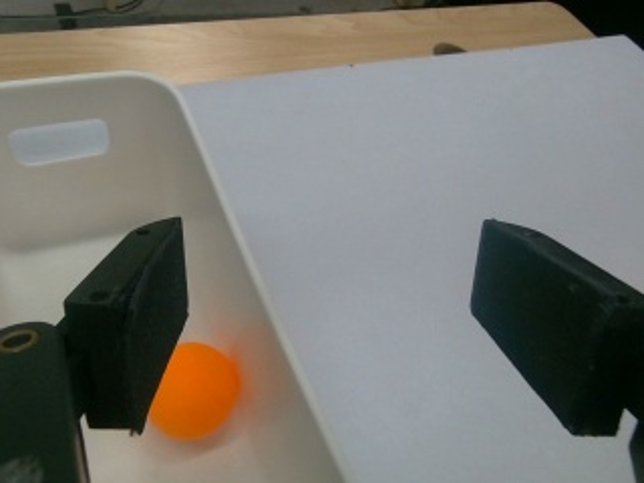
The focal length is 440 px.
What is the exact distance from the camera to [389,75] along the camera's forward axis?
0.390 meters

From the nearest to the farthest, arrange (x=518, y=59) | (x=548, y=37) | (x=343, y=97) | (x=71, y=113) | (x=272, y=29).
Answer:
(x=71, y=113) → (x=343, y=97) → (x=272, y=29) → (x=518, y=59) → (x=548, y=37)

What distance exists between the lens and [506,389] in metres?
0.260

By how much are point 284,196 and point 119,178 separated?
0.109 m

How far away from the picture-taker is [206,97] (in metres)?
0.320

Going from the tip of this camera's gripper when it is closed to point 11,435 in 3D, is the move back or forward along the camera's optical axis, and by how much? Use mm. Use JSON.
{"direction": "back", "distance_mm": 66}

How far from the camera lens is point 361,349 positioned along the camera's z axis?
0.248m

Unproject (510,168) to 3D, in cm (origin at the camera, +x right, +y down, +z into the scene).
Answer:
(15.2, -6.0, 36.8)

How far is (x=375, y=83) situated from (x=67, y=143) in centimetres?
24.8

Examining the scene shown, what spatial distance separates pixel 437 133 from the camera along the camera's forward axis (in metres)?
0.366

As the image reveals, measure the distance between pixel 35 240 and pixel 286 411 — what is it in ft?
0.544

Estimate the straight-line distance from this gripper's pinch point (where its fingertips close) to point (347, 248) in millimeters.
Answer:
170

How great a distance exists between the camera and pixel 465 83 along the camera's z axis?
16.33 inches

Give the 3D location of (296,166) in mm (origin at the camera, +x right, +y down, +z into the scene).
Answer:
(-18, -53, 308)

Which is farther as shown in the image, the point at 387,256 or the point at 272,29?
the point at 272,29

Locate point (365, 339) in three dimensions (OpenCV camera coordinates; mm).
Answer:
(24, 56, 252)

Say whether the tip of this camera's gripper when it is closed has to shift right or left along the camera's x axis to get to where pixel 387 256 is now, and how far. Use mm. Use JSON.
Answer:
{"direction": "right", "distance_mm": 41}

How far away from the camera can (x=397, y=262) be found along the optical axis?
286 mm

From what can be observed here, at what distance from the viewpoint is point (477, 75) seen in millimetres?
428

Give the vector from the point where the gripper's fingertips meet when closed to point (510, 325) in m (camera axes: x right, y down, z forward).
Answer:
(0.039, 0.016, -0.017)

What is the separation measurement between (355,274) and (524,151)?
0.691ft

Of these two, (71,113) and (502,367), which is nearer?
(71,113)

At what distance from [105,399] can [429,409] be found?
0.677ft

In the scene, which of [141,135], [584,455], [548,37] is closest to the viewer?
[141,135]

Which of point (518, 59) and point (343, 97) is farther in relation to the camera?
point (518, 59)

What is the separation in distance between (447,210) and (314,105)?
12.9cm

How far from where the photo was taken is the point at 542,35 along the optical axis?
1.810ft
